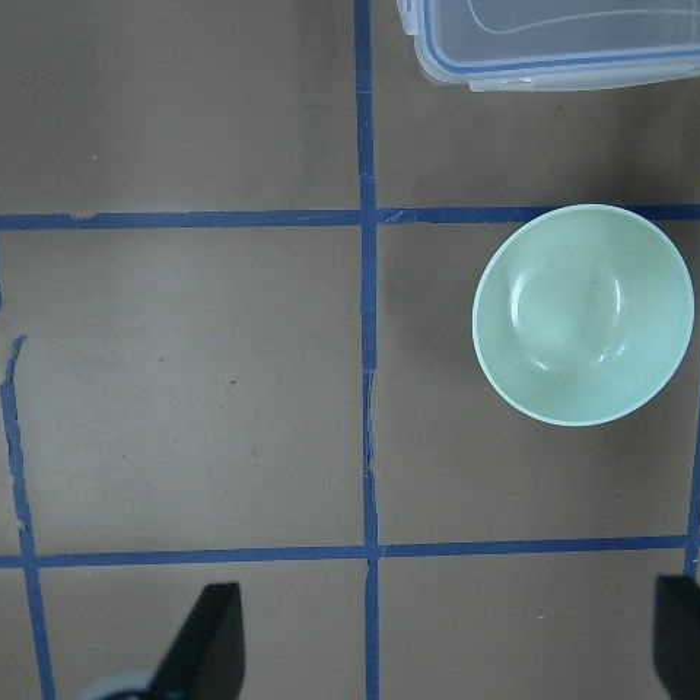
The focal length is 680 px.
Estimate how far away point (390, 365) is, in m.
0.466
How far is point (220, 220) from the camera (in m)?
0.440
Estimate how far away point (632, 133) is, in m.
0.439
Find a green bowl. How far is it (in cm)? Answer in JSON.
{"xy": [584, 309], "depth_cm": 45.5}
